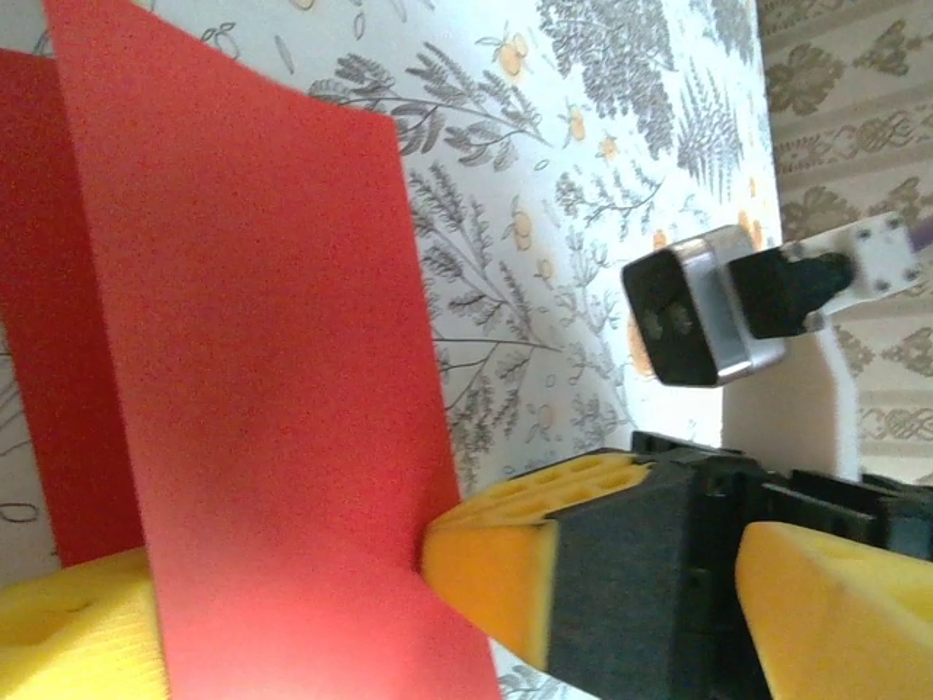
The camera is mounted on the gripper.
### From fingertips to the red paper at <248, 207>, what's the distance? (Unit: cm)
Close to 8.2 cm.

